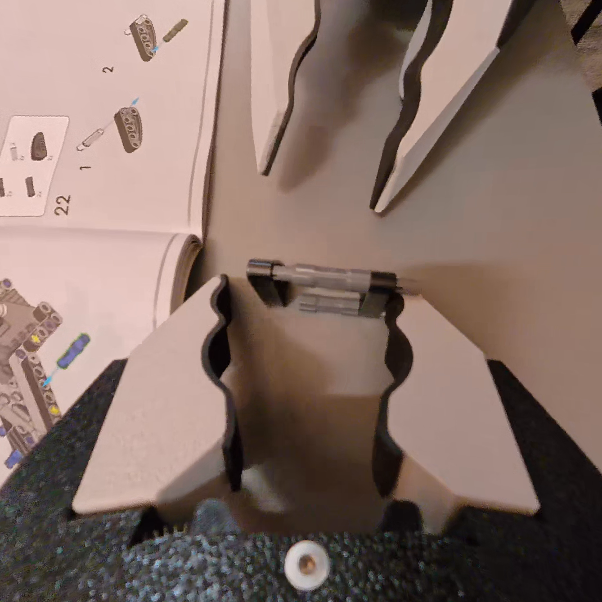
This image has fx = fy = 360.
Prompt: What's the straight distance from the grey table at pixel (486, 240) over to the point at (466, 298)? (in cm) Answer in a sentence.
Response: Measured in 3D, the distance from the grey table at pixel (486, 240) to the point at (466, 298) is 2.8 cm.

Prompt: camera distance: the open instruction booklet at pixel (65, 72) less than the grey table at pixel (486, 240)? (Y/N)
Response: N

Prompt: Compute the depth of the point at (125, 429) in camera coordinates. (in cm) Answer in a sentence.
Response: The distance from the camera to the point at (125, 429) is 7.3 cm.

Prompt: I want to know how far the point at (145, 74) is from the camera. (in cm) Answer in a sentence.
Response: Seen from the camera, the point at (145, 74) lies at a depth of 18.6 cm.

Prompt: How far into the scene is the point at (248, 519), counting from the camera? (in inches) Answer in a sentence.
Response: The point at (248, 519) lies at roughly 5.2 in from the camera.

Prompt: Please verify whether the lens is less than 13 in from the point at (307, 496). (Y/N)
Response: Y

